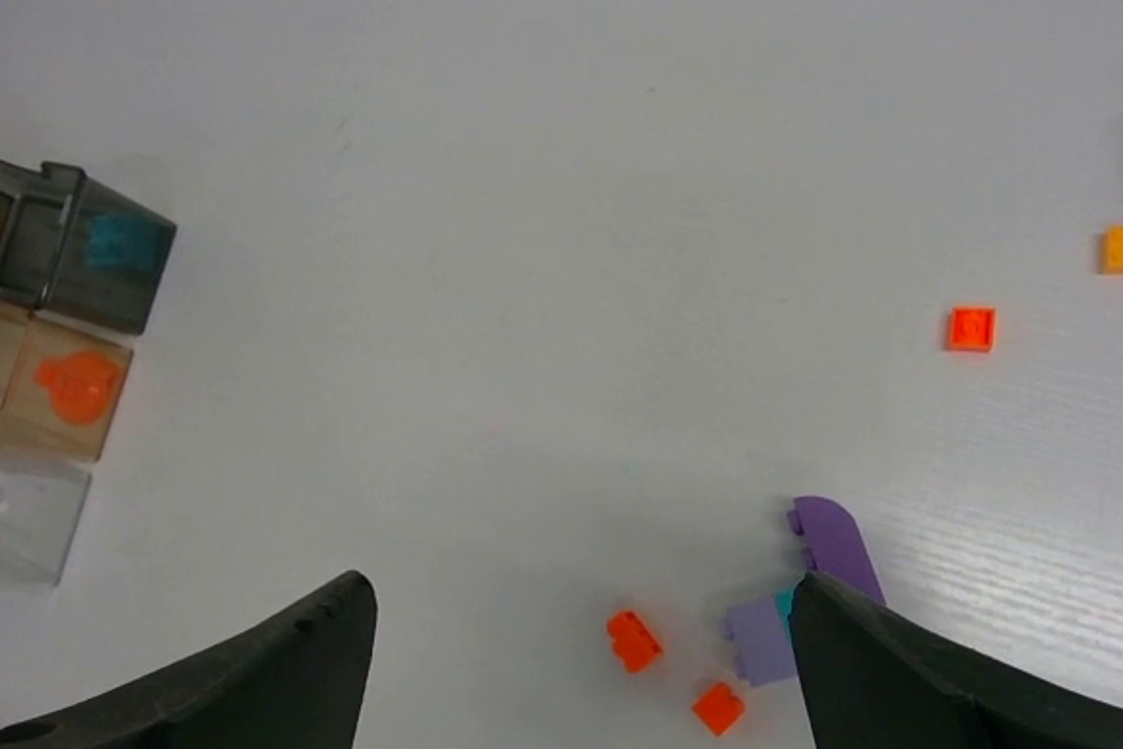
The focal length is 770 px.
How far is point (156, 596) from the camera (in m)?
0.43
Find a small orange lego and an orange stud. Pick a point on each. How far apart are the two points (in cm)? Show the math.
Small orange lego: pixel (635, 645), depth ≈ 32.3 cm
Orange stud: pixel (722, 707), depth ≈ 30.7 cm
Offset in the image plane ≈ 4.0 cm
Depth offset = 32.3 - 30.7 = 1.6 cm
Total distance = sqrt(offset in the image plane^2 + depth offset^2) = sqrt(4.0^2 + 1.6^2) = 4.3 cm
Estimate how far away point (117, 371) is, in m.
0.45
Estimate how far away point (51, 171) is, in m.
0.42
